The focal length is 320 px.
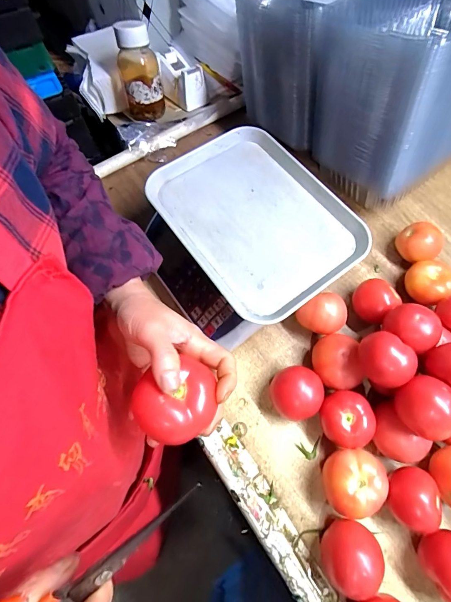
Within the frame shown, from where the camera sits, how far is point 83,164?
341 millimetres

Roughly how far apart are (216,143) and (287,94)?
15.8cm

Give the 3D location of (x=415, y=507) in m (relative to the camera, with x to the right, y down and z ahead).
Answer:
(0.214, 0.225, 0.367)

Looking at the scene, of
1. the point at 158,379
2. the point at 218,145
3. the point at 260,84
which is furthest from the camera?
the point at 260,84

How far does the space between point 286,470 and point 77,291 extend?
0.35 metres

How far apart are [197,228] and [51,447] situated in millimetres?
307

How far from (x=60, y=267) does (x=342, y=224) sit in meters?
0.36

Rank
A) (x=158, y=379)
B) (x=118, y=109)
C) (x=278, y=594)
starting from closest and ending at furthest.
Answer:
1. (x=158, y=379)
2. (x=118, y=109)
3. (x=278, y=594)

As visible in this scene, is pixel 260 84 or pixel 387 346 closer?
pixel 387 346

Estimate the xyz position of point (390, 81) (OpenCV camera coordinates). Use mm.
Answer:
(197, -262, 350)

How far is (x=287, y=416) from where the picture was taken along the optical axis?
1.383 feet

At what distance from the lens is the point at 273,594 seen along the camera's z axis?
804 millimetres

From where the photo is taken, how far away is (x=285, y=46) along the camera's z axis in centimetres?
45.9

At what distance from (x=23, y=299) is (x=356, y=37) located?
445 mm

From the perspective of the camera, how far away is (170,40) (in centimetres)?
71.6

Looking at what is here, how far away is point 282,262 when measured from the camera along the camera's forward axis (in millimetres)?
420

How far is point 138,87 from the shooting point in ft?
1.86

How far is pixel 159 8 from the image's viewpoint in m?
0.67

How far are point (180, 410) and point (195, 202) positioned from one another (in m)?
0.30

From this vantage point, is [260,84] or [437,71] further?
[260,84]

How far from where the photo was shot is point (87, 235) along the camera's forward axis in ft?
1.02

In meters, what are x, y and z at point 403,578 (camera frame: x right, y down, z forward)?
(0.206, 0.314, 0.386)

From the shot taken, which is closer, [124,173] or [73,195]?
[73,195]
